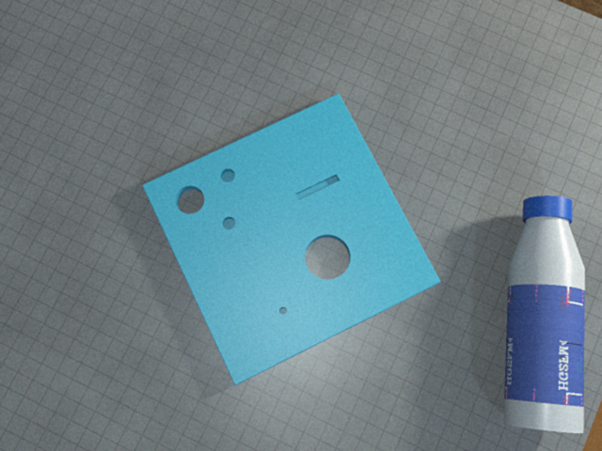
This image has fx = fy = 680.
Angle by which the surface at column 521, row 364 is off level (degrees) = 53°
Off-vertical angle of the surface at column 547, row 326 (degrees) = 75°
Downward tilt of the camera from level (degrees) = 78°
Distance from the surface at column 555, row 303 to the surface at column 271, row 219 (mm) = 183 millimetres
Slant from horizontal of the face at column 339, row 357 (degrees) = 0°
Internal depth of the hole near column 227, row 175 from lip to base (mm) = 7 millimetres
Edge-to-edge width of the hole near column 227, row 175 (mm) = 10 millimetres
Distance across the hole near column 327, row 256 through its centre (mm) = 30 millimetres
